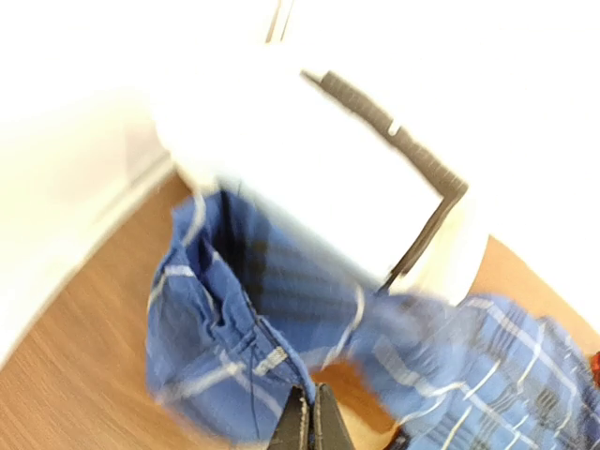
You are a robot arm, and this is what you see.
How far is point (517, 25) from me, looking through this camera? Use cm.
26.8 centimetres.
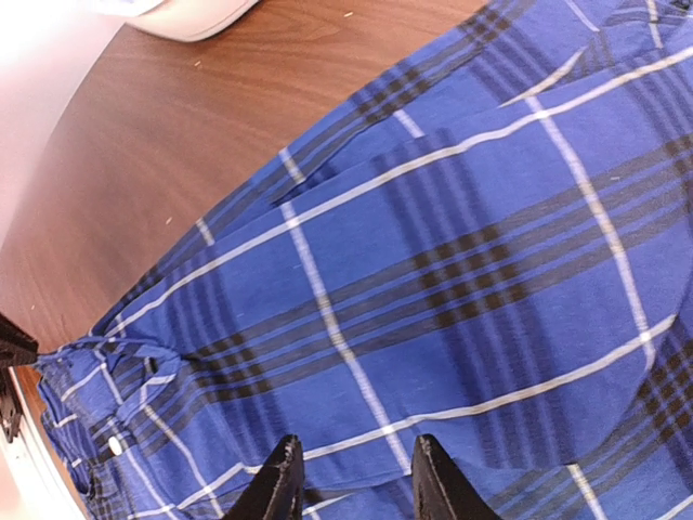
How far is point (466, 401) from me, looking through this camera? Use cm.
13.7 centimetres.
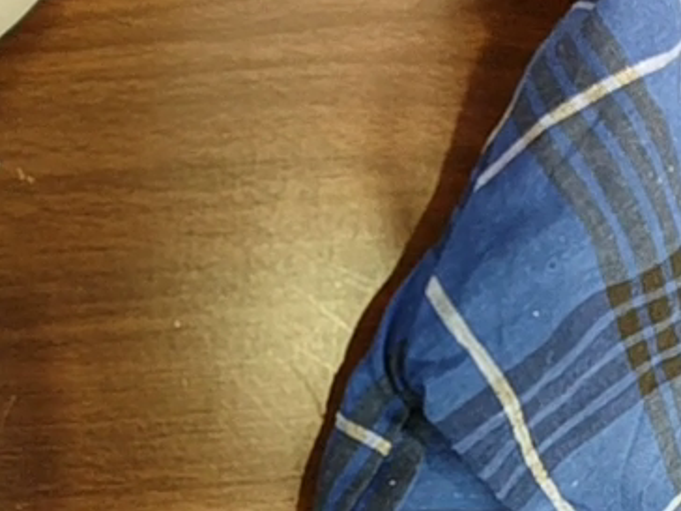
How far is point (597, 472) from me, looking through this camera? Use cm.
15.5 centimetres.
